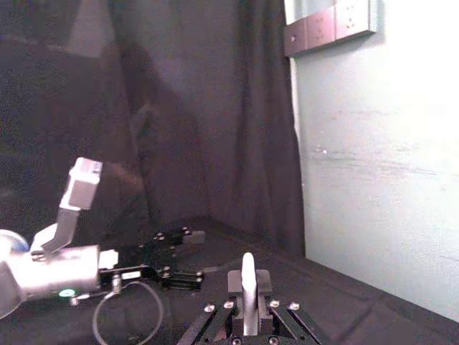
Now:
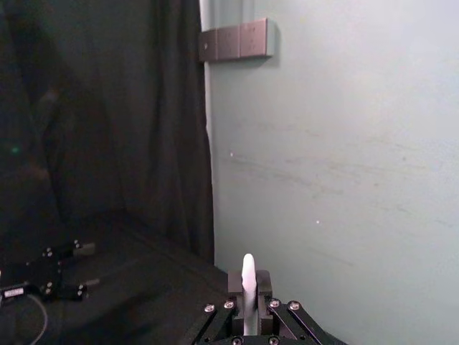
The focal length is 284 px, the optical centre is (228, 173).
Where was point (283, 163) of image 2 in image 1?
[394, 153]
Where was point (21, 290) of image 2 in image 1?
[137, 274]
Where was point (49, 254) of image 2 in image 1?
[161, 238]
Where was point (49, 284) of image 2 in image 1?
[166, 267]
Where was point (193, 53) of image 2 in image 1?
[279, 48]
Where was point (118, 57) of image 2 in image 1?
[207, 57]
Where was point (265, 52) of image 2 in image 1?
[368, 28]
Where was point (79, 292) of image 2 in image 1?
[199, 279]
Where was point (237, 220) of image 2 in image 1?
[334, 225]
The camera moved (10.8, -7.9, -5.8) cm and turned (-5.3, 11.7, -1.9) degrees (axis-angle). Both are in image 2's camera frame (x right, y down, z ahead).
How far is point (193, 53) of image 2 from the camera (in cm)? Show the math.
Match in image 1: (279, 48)
Lens distortion: small
With the camera's turn undone = (279, 48) rotated by (5.3, -11.7, 1.9) degrees = (226, 19)
Shift in y = 19 - 53 = -34 px
Pixels from centre = 19 - 173 = -154 px
Depth = (focal length · move down - pixels from centre · move ahead) / shift = (284 · (-7.9) - (-154) · (-5.8)) / (-34) = (-2243.6 - 893.2) / (-34) = -3136.8 / (-34) = 92.3 cm
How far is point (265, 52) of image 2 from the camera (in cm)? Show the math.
Match in image 1: (368, 28)
Lens distortion: small
With the camera's turn undone = (368, 28) rotated by (5.3, -11.7, 1.9) degrees = (312, 10)
Shift in x = 312 - 265 = 47 px
Pixels from centre = 312 - 228 = 84 px
Depth = (focal length · move right - pixels from centre · move ahead) / shift = (284 · 10.8 - 84 · (-5.8)) / 47 = (3067.2 - (-487.2)) / 47 = 3554.4 / 47 = 75.6 cm
